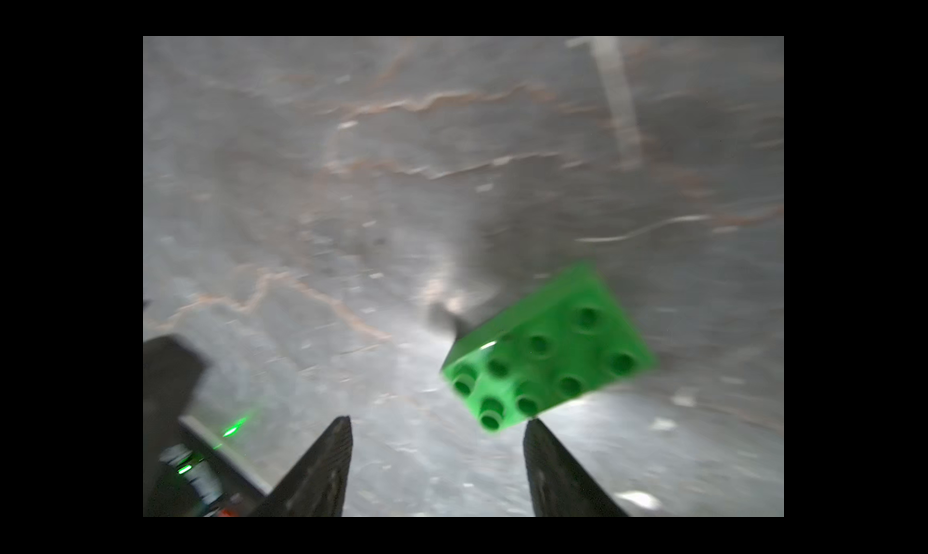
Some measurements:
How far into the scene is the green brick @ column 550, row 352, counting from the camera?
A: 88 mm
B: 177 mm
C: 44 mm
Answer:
A
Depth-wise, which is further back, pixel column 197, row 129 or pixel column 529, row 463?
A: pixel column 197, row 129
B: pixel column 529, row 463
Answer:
A
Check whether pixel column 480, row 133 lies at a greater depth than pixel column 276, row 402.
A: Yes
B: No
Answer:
B
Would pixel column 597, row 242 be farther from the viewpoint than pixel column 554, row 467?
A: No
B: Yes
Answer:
B
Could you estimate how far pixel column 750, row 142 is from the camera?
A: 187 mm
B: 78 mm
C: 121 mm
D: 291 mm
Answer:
B
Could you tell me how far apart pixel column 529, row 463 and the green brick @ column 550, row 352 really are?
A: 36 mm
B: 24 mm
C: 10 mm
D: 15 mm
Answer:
A
